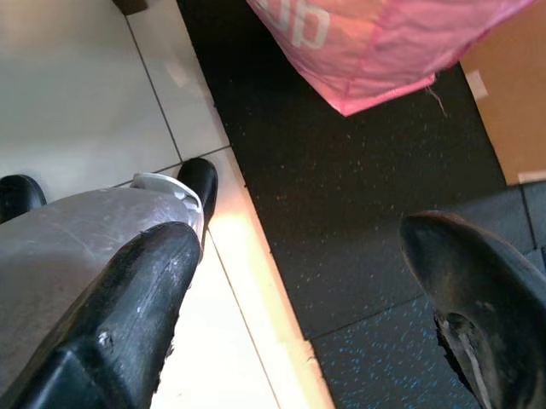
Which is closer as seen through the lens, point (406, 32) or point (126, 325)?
point (126, 325)

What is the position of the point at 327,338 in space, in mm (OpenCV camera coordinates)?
(98, 256, 626)

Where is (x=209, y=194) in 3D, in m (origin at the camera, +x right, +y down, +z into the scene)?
(-0.106, -0.008, 0.564)

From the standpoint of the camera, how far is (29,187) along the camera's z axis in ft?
1.821

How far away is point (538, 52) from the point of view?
0.477 metres

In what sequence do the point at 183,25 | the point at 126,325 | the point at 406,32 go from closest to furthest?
the point at 126,325
the point at 406,32
the point at 183,25

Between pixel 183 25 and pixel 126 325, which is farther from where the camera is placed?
pixel 183 25

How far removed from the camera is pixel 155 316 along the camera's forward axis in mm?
73

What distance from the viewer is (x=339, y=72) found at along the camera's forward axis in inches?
16.17

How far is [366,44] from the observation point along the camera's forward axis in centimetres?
32.9

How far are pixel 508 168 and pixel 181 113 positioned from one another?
579mm

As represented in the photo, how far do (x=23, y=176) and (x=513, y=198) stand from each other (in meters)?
0.865

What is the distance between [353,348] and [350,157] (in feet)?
1.151

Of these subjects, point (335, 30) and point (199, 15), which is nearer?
point (335, 30)

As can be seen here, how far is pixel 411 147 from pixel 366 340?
36.3 centimetres

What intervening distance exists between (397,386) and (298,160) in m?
0.460

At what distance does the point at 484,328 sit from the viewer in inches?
2.70

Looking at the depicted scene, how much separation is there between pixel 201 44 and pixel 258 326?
0.507m

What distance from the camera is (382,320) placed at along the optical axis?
2.069ft

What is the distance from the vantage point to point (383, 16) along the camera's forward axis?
28.4 centimetres

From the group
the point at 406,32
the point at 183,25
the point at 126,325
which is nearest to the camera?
the point at 126,325

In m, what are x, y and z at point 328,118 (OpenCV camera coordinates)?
(0.097, -0.141, 0.601)

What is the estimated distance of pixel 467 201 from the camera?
2.076 feet
